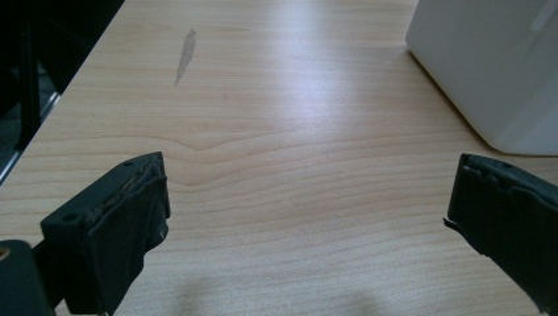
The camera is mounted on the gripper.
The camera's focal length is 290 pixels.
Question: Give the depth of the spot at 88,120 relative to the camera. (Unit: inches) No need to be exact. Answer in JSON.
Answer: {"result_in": 7}

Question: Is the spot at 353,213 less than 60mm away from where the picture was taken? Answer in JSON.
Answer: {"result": false}

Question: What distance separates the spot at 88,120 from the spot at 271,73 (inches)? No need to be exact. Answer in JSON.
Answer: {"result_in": 5}

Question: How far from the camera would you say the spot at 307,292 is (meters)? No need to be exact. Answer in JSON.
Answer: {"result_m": 0.11}

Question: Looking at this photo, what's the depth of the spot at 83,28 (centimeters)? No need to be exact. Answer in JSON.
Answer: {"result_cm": 104}

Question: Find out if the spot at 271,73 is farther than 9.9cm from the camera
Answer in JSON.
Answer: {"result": true}

